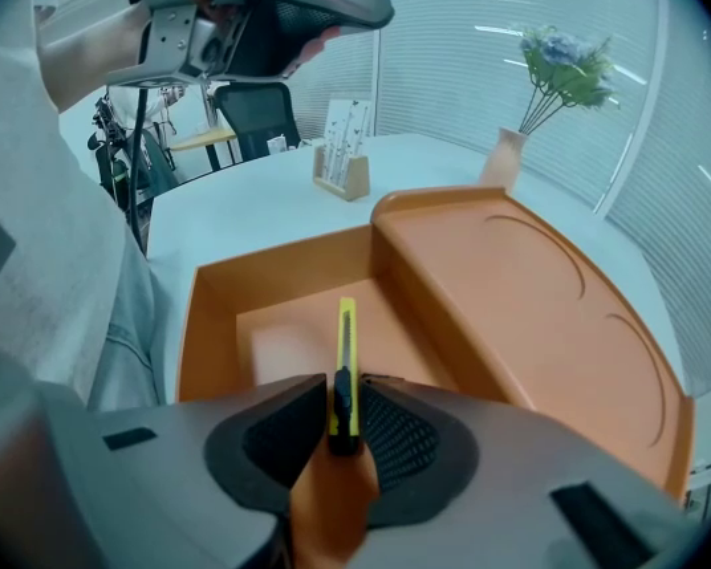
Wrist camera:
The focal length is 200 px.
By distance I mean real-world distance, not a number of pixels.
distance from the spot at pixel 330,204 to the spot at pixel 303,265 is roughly 18.0 centimetres
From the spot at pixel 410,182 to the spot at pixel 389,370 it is 35.1 centimetres.
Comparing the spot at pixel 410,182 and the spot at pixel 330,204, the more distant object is the spot at pixel 410,182.
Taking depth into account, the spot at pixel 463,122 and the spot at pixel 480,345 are 96.4 centimetres apart.
